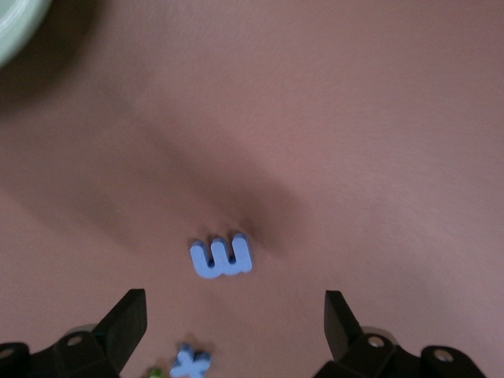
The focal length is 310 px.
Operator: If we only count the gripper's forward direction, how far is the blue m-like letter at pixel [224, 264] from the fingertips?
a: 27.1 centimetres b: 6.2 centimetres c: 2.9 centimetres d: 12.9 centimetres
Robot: c
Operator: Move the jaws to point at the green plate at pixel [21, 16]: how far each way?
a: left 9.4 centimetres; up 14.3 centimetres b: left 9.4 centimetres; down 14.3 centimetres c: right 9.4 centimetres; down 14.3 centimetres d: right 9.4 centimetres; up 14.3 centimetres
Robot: a
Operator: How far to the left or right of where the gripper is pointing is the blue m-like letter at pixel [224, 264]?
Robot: left 0.8 centimetres
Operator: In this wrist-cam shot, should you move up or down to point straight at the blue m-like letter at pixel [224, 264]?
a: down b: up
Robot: b
